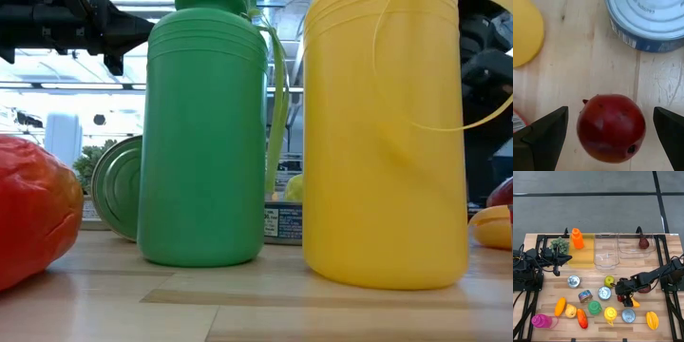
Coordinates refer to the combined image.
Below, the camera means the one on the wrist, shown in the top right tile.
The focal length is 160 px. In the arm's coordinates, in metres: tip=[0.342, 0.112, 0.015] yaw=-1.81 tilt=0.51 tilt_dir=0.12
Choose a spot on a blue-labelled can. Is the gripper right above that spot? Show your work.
Blue-labelled can: at (668, 19)
Spot straight below the gripper: (611, 112)
Error right in the image ~ 0.039 m
Error up in the image ~ 0.064 m
Image right, in the arm's axes = (cos(yaw), sin(yaw)) = (cos(-1.81), sin(-1.81)) = (-0.237, -0.972)
Image up, in the arm's axes = (-sin(yaw), cos(yaw)) = (0.972, -0.237)
Move = error right * image right + error up * image up = 0.039 * (-0.237, -0.972) + 0.064 * (0.972, -0.237) = (0.053, -0.053) m
New position = tip + move = (0.342, 0.112) + (0.053, -0.053) = (0.395, 0.059) m
Distance to move = sqrt(0.053**2 + (-0.053)**2) = 0.075 m
Lined up (within 0.02 m)? 0.075 >= 0.02, so no
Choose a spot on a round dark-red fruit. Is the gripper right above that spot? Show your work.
Round dark-red fruit: at (610, 128)
Spot straight below the gripper: (611, 112)
Error right in the image ~ 0.001 m
Error up in the image ~ -0.007 m
Image right, in the arm's axes = (cos(yaw), sin(yaw)) = (cos(-1.81), sin(-1.81)) = (-0.237, -0.972)
Image up, in the arm's axes = (-sin(yaw), cos(yaw)) = (0.972, -0.237)
Move = error right * image right + error up * image up = 0.001 * (-0.237, -0.972) + (-0.007) * (0.972, -0.237) = (-0.007, 0.001) m
New position = tip + move = (0.342, 0.112) + (-0.007, 0.001) = (0.335, 0.113) m
Distance to move = sqrt((-0.007)**2 + 0.001**2) = 0.007 m
Lined up (within 0.02 m)? 0.007 < 0.02, so yes
